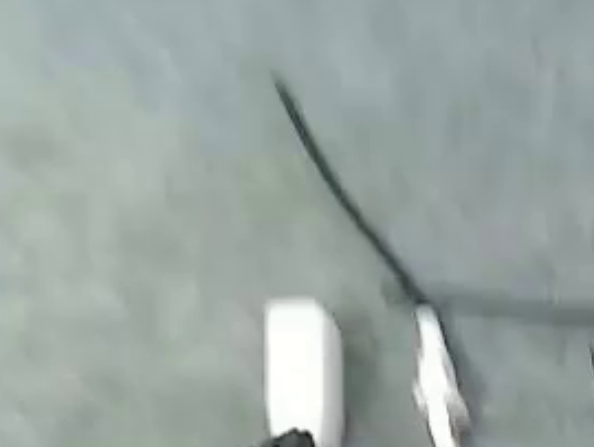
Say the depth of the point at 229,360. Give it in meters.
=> Roughly 0.389 meters from the viewpoint.
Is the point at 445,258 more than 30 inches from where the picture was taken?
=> no
